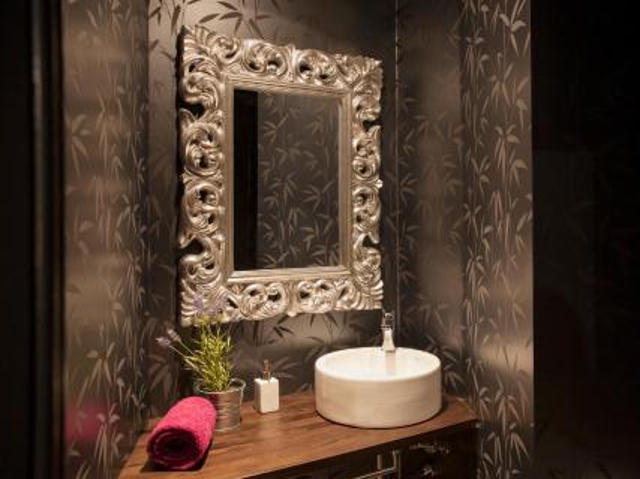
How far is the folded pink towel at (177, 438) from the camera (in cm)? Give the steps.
Endpoints: (185, 397), (185, 470)
Real span ≈ 17.0 cm
Apparent span = 470 − 397 = 73 px
Focal length ≈ 520 px
Depth = focal length × real span ÷ apparent span = 520 × 17.0 ÷ 73 = 121.1 cm
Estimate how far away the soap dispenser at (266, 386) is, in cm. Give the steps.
Endpoints: (265, 359), (268, 413)
Real span ≈ 16.4 cm
Apparent span = √((268 − 265)² + (413 − 359)²) = 54 px
Depth = focal length × real span ÷ apparent span = 520 × 16.4 ÷ 54 = 157.9 cm
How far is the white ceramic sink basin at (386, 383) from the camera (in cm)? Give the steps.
Endpoints: (314, 387), (442, 387)
Real span ≈ 34.7 cm
Apparent span = 442 − 314 = 128 px
Depth = focal length × real span ÷ apparent span = 520 × 34.7 ÷ 128 = 141.0 cm
